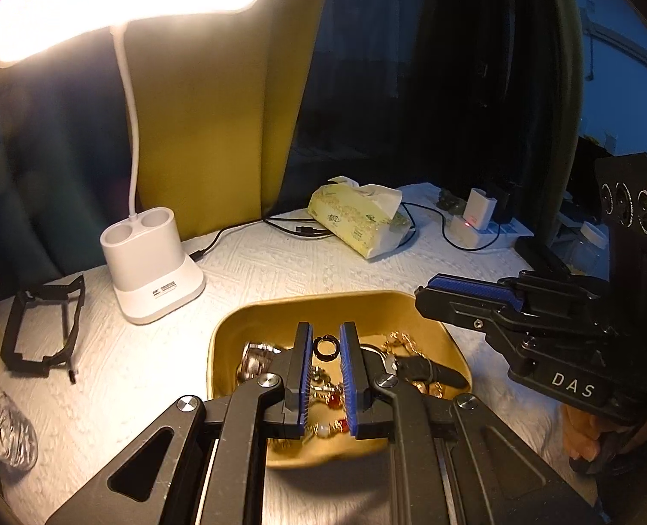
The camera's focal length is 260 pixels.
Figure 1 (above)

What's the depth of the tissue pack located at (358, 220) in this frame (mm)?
312
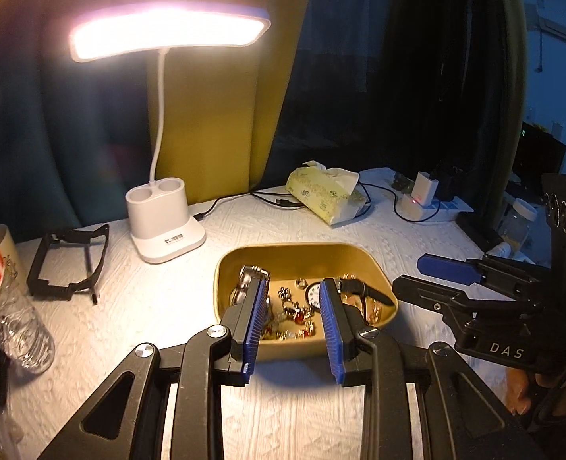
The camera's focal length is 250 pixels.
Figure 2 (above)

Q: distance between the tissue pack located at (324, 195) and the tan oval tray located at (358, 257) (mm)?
141
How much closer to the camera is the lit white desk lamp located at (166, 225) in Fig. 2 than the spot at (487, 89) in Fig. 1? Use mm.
338
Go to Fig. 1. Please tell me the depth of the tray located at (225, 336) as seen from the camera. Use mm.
169
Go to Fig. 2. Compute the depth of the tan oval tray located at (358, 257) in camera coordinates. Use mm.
267
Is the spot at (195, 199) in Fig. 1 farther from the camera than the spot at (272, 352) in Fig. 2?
Yep
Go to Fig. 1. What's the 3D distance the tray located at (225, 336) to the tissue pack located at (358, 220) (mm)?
207
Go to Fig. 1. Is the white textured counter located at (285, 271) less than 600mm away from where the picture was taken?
Yep
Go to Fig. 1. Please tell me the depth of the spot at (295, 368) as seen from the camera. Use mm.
86
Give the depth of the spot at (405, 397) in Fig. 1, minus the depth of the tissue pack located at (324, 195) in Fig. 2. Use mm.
-308
